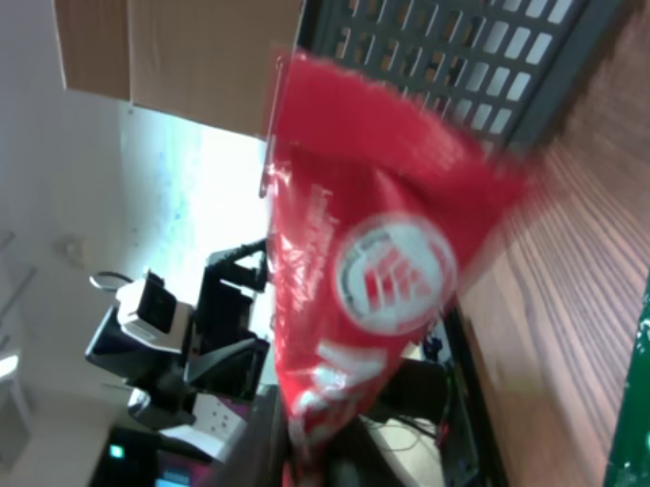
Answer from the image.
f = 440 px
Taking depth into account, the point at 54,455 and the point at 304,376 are 440 cm apart.
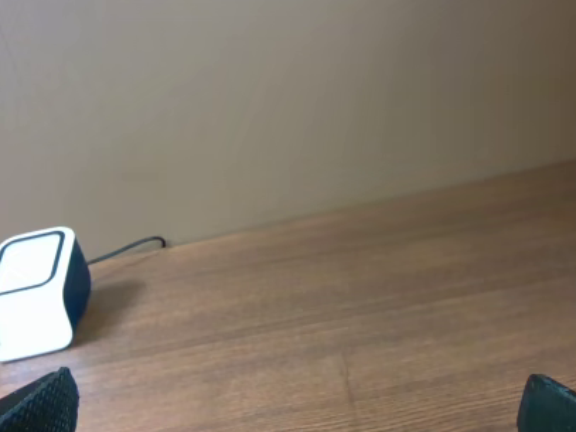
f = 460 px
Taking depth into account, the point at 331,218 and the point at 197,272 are 19 cm apart.
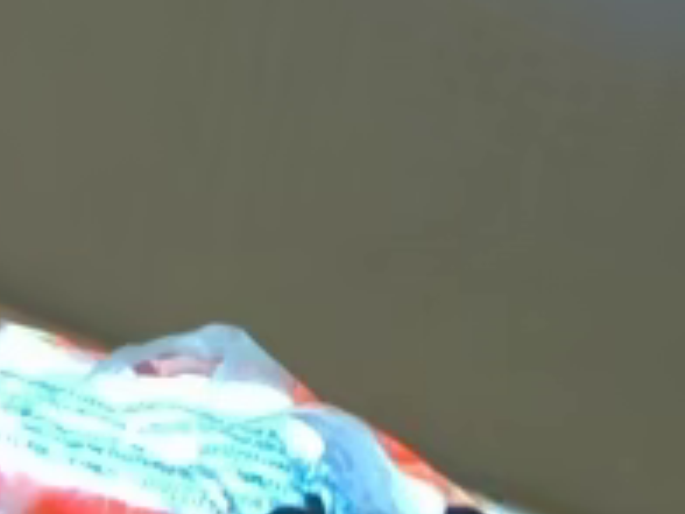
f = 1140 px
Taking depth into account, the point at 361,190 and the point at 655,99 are 7 cm apart.
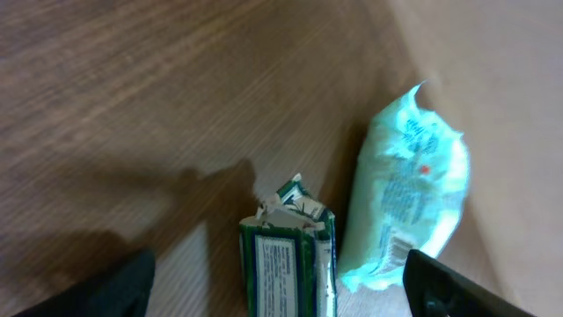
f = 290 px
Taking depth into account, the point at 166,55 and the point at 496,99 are 27 cm apart.
